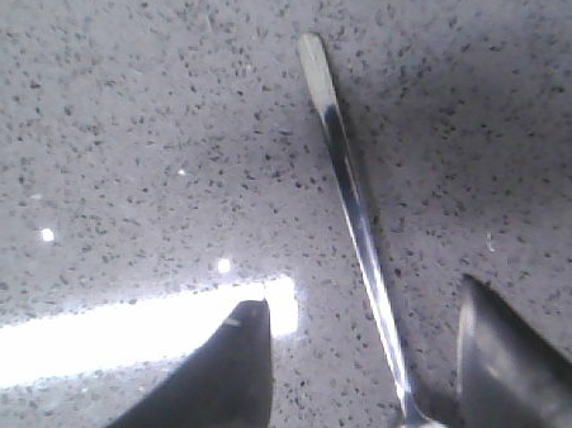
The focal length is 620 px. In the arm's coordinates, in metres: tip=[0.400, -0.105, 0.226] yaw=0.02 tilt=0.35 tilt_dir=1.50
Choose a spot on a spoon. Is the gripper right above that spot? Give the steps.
Spoon: at (365, 250)
Spot straight below the gripper: (359, 255)
Offset right in the picture ≈ 0.002 m
Offset up in the picture ≈ 0.002 m
Picture right, in the arm's axes = (cos(yaw), sin(yaw)) = (cos(0.02), sin(0.02)) = (1.000, 0.020)
Picture up, in the arm's axes = (-sin(yaw), cos(yaw)) = (-0.020, 1.000)
Move = offset right × picture right + offset up × picture up = 0.002 × (1.000, 0.020) + 0.002 × (-0.020, 1.000) = (0.002, 0.002) m
New position = tip + move = (0.400, -0.105) + (0.002, 0.002) = (0.402, -0.103) m
Distance to move = √(0.002² + 0.002²) = 0.003 m
Lined up (within 0.02 m)? 0.003 < 0.02, so yes
